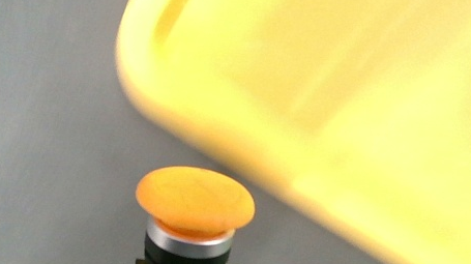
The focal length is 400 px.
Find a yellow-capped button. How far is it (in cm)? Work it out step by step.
Pixel: (193, 202)
Opposite edges: (139, 202), (253, 202)
Span in the image = 253 - 139 = 114 px
Actual span ~ 4.1 cm
Distance from the camera = focal length * actual span / span in the image = 400 * 4.1 / 114 = 14.4 cm
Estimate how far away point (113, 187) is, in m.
0.24
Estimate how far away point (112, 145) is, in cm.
22.8
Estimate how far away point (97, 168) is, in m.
0.23
